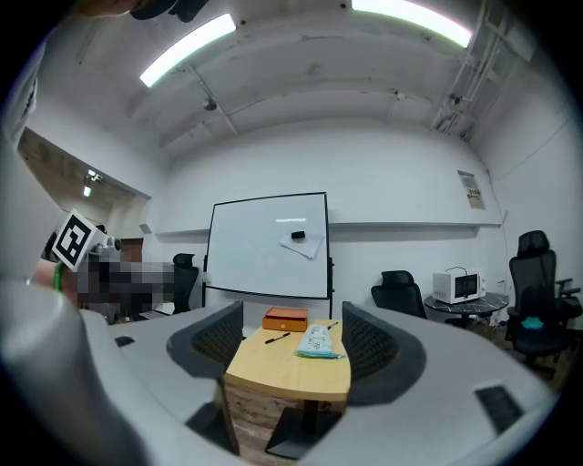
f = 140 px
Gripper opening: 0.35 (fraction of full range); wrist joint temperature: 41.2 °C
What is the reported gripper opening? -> 0.35 of full range
Depth estimate for pixel (193, 250), please. Round it. -> 1.7 m
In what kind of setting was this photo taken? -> It was taken in an indoor room with white walls, office chairs and a table.
Estimate, in the real 3D scene, the distance from the pen at (278, 338) to pixel (193, 250). Round it. -> 1.7 m
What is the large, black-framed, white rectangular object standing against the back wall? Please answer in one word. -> Whiteboard
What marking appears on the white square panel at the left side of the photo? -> It bears a black-and-white square marker pattern.
Which of these two is further from the camera: the pouch at (315, 344), the pen at (278, 338)? -> The pen
